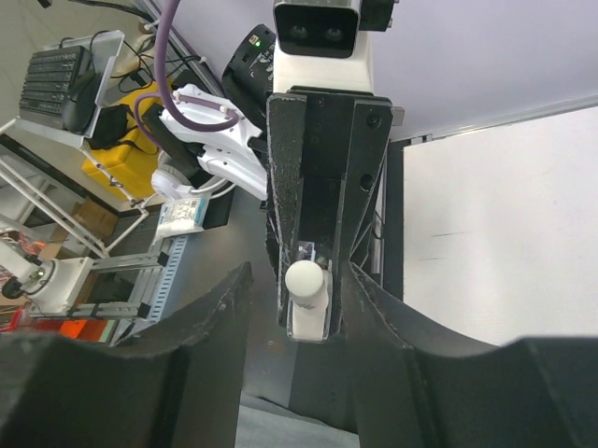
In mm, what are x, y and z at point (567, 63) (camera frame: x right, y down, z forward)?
(442, -272, 597)

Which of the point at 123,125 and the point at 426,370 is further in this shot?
the point at 123,125

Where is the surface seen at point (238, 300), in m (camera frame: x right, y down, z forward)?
(-0.020, 0.023, 0.118)

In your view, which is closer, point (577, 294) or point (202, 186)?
point (577, 294)

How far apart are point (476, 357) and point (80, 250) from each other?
110.75 inches

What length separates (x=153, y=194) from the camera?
2365mm

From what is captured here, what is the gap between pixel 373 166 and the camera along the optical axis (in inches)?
7.68

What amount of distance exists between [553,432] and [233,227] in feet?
2.564

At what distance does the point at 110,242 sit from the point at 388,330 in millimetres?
2772

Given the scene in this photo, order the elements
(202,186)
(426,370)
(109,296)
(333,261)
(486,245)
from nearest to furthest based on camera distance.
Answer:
(426,370) < (333,261) < (486,245) < (202,186) < (109,296)

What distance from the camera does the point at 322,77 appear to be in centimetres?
20.6

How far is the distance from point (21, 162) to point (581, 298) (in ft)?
9.490

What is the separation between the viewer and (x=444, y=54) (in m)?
0.616

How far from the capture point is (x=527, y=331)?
17.76 inches

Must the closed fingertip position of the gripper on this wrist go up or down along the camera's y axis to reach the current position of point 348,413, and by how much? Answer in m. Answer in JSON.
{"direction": "down", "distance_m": 0.232}

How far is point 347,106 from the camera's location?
20.1 centimetres

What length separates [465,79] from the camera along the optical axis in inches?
25.58

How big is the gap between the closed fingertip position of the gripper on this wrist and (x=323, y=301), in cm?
2.3

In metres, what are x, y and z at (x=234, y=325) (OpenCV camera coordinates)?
(-0.020, 0.029, 0.111)

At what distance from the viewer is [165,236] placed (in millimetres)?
836

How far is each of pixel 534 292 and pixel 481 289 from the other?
0.206 ft

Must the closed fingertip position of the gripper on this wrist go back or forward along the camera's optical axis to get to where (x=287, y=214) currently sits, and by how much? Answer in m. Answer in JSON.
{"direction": "forward", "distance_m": 0.044}

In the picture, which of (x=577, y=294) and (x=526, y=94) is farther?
(x=526, y=94)

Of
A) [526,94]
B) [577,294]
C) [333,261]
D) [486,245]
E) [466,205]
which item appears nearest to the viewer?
[333,261]

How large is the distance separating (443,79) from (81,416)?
73.8 cm

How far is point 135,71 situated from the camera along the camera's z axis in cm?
70.2

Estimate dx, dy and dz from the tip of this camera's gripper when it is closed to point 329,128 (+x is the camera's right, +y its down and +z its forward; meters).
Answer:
(0.018, -0.075, 0.058)
